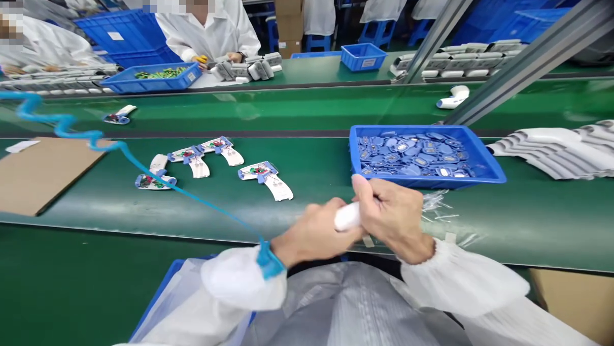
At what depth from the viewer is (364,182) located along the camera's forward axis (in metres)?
0.22

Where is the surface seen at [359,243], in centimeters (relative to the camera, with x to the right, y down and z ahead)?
(9.5, 17.2, 30.7)

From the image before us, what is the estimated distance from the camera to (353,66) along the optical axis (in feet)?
2.15

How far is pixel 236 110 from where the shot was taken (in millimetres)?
1108

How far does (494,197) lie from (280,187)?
17.98 inches

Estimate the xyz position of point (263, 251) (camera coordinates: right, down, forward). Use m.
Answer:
(-0.055, 0.130, 0.196)

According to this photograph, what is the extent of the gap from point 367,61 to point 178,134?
3.847 ft

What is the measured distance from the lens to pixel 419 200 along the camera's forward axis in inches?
7.97

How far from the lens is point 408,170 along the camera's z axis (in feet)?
1.11

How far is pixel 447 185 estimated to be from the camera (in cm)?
35.4

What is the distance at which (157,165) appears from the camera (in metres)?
0.39

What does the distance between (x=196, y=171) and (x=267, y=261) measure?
0.34m

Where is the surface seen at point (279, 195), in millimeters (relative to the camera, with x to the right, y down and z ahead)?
(-61, 65, 346)

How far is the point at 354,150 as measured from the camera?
0.35m

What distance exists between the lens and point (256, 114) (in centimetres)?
115.0

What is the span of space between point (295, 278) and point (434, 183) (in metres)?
0.43
